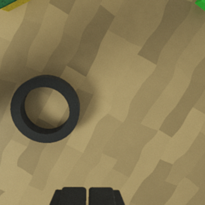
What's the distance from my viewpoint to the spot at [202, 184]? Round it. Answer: Approx. 0.43 m
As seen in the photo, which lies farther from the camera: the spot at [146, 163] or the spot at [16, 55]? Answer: The spot at [146, 163]
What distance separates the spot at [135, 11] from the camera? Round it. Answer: Approx. 0.35 m
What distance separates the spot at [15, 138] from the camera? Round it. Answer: Approx. 0.39 m
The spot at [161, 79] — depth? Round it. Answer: Approx. 0.37 m
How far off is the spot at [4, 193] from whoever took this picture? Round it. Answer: Approx. 0.42 m
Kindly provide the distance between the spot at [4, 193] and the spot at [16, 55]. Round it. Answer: Approx. 0.25 m
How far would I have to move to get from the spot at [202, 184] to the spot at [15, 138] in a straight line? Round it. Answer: Approx. 0.34 m
